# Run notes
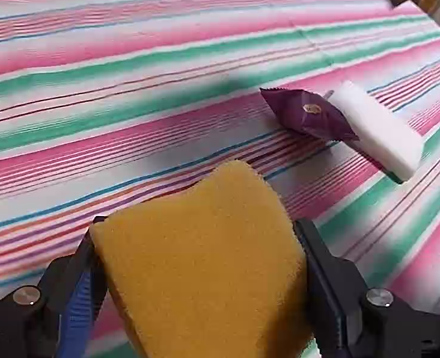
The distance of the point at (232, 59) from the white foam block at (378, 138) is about 0.141 metres.
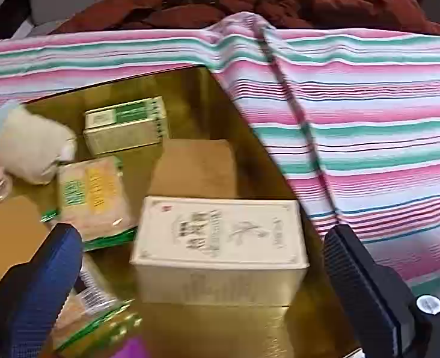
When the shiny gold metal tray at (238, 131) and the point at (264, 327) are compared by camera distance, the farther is the shiny gold metal tray at (238, 131).
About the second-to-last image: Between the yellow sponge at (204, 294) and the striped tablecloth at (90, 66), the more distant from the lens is the striped tablecloth.
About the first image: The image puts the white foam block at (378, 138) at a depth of 0.281 metres.
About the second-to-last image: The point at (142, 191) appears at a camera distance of 0.205 metres.
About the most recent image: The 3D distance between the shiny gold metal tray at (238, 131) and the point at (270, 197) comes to 0.065 metres.
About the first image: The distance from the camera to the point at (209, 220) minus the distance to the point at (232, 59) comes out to -0.197 metres.
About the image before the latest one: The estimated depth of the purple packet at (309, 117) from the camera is 0.247 metres.
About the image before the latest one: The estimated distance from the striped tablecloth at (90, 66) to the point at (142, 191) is 0.109 metres.
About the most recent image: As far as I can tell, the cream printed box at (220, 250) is 0.205 metres from the camera.
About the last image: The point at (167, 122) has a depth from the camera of 0.353 metres.
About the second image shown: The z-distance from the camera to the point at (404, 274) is 0.254 metres.
